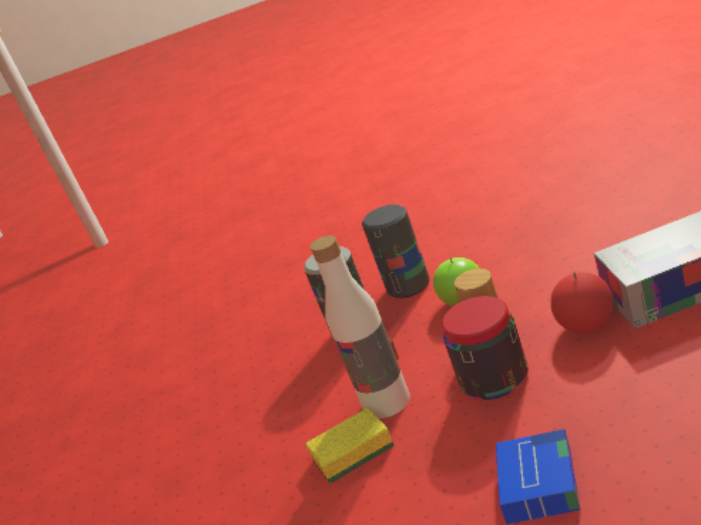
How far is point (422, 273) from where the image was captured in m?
1.334

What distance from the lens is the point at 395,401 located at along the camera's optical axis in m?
1.112

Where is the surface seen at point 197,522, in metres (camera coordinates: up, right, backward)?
(-0.295, -0.172, -1.069)

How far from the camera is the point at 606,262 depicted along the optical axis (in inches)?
44.54

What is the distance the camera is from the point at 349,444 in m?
1.052

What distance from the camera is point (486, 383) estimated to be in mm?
1062

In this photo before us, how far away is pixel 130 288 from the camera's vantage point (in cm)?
168.3

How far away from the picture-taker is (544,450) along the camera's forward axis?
3.072 ft

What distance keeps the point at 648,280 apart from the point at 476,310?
0.676 ft

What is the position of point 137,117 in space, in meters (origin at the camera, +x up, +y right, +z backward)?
(0.402, -0.588, -2.655)

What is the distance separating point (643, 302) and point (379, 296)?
41.3 cm

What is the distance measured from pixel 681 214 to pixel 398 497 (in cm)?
59.9

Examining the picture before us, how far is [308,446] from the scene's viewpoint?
1.076m

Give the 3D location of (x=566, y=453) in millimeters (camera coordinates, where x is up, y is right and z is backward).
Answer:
(-191, 215, -923)

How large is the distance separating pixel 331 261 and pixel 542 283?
0.357m

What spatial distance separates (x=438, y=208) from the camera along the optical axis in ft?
5.101
